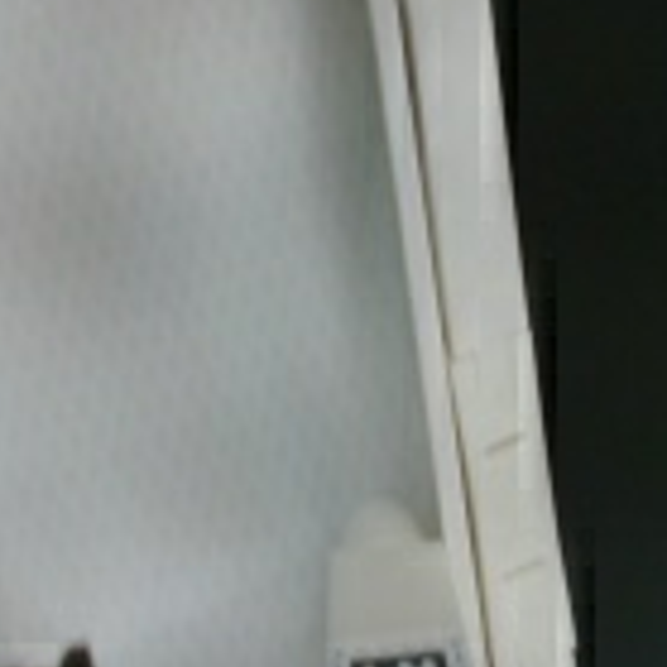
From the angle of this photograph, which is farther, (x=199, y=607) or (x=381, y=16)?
(x=199, y=607)

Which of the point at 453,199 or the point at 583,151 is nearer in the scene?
the point at 453,199

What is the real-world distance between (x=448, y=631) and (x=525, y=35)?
10.2 cm

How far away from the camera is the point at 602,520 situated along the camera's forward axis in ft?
0.74

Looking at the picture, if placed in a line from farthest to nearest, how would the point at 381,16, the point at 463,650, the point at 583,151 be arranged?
the point at 583,151
the point at 381,16
the point at 463,650

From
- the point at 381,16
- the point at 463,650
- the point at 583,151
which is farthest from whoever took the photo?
the point at 583,151

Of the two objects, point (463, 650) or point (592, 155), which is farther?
point (592, 155)

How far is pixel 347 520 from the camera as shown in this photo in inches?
8.94

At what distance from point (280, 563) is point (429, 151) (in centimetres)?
8.5

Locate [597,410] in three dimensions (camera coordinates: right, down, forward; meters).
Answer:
(0.079, 0.013, 0.224)

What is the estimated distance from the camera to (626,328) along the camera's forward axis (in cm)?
22.2

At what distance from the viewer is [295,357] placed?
0.22m

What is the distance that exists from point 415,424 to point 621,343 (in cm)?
6.3

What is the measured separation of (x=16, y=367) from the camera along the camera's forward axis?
22.6cm

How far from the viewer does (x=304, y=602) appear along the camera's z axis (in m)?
0.23

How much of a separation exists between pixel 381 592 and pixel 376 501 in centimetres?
3.7

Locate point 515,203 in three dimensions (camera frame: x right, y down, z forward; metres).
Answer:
(0.054, -0.021, 0.220)

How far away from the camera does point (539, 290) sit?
0.727 ft

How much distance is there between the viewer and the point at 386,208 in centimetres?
21.9

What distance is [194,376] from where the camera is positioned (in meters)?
0.23

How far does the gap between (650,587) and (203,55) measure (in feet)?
0.53

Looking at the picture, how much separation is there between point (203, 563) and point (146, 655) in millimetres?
24

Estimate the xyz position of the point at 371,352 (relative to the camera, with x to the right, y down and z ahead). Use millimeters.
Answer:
(11, 3, 223)
